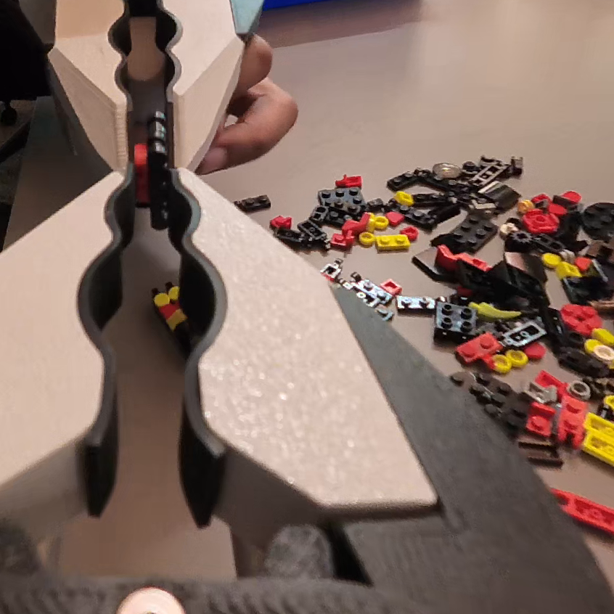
camera-to-surface at (35, 141) minus camera-to-surface at (541, 322)? -> My estimate is 7.8 centimeters.
The surface at (25, 227) is how far from the camera? -> I'd say 32.4 centimeters.
Which sits closer to the camera, the surface at (100, 354) or the surface at (0, 6), in this frame? -> The nearer one is the surface at (100, 354).
Work out how far the surface at (438, 75) is from the camera's viewpoint. -> Close to 45.6 centimeters.
Find the distance between the surface at (440, 81) and the camera. -> I'd estimate 45.2 centimeters.
